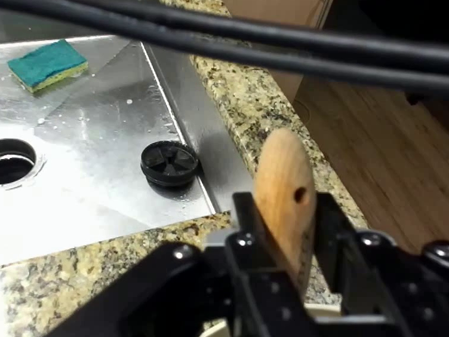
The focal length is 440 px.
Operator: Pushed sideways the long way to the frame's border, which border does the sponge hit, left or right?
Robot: right
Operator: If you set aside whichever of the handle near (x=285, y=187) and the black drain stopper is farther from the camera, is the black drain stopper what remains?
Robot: no
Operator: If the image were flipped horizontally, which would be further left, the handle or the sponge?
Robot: the handle
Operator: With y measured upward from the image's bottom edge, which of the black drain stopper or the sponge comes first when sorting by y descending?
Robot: the sponge
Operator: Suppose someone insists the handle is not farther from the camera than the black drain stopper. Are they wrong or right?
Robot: right
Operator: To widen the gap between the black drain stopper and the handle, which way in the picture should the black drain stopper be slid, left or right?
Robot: left
